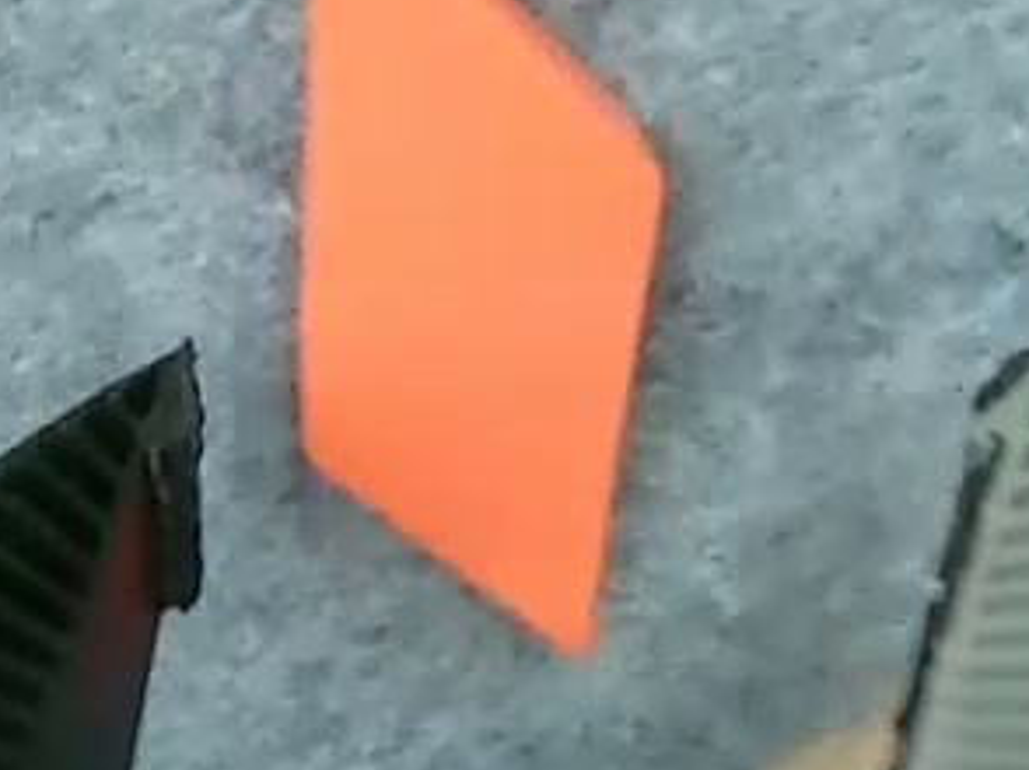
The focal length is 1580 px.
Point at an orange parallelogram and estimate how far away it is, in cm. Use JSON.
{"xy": [481, 187], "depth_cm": 11.0}
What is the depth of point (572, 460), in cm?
12.1
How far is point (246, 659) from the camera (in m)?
0.142
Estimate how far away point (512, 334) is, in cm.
11.6
